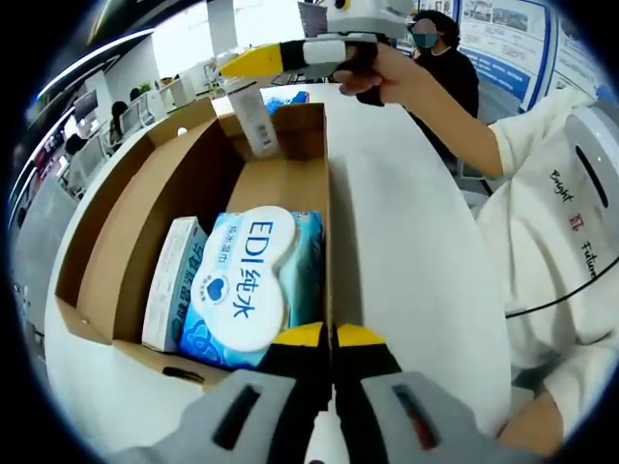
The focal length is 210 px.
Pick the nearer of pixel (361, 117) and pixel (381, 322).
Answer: Pixel (381, 322)
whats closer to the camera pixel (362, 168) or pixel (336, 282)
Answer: Pixel (336, 282)
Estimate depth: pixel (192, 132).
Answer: 214 mm
